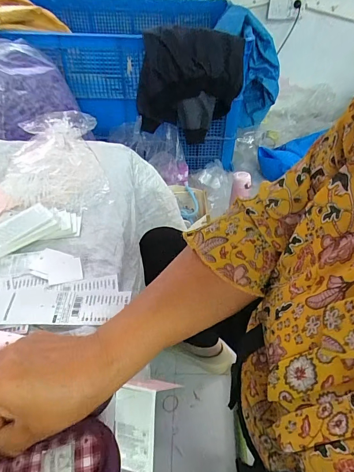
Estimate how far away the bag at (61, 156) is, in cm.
57.6
